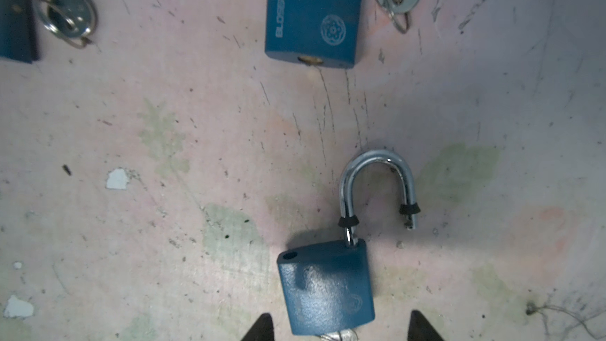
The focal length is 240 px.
> A card covers exactly one half of the image, left or right. Which half must it be if the ringed key near column 68, row 15 is hidden? Answer in JSON.
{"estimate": "left"}
> If a robot correctly reported which side of the ringed key near column 68, row 15 the blue padlock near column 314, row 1 is on, what did it report, right or left? Answer in JSON.
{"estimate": "right"}
